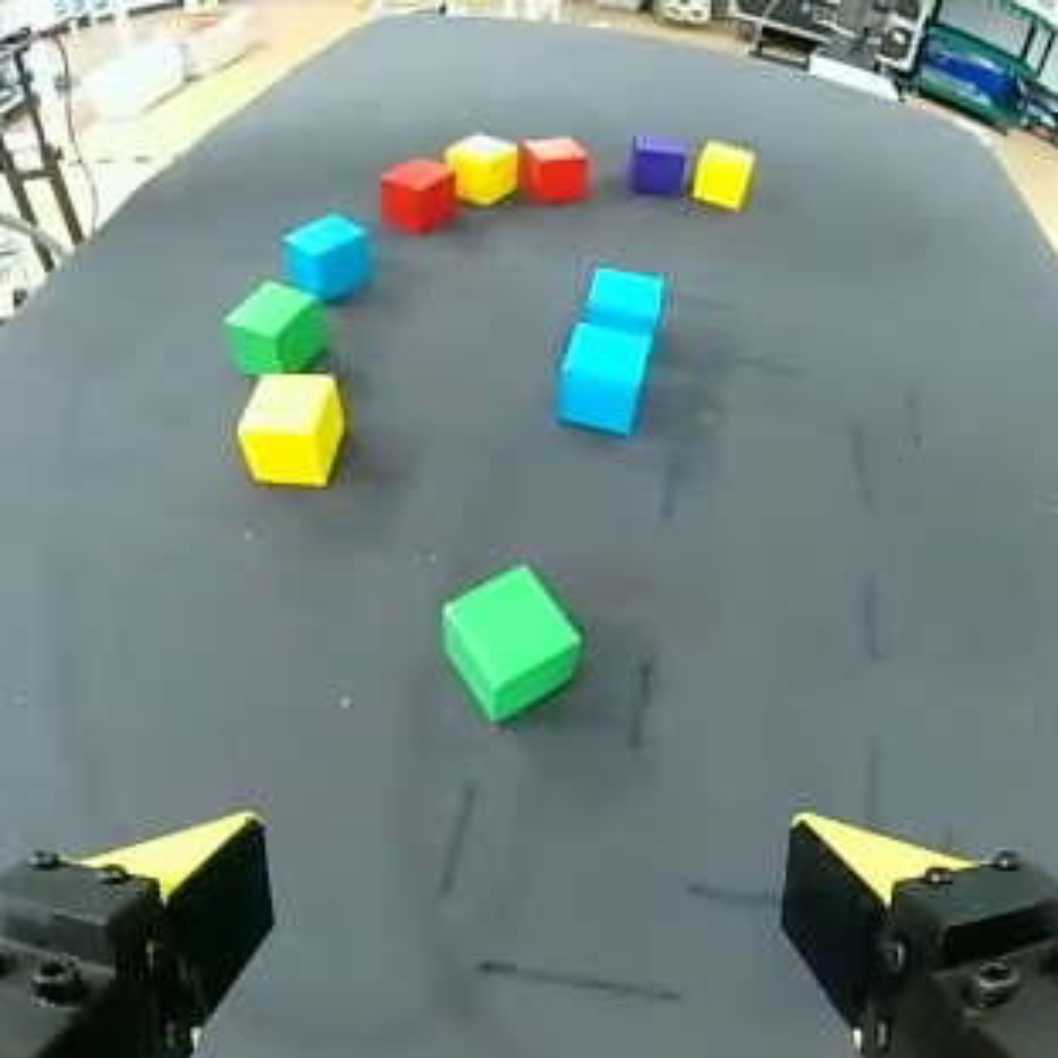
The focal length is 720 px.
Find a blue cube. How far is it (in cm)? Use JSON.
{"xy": [603, 375], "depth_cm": 26.5}
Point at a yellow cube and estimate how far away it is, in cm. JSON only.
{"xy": [294, 420], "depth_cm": 24.1}
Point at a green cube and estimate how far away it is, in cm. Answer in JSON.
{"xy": [277, 328], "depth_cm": 26.7}
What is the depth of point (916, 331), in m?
0.35
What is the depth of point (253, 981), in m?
0.17
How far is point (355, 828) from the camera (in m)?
0.20
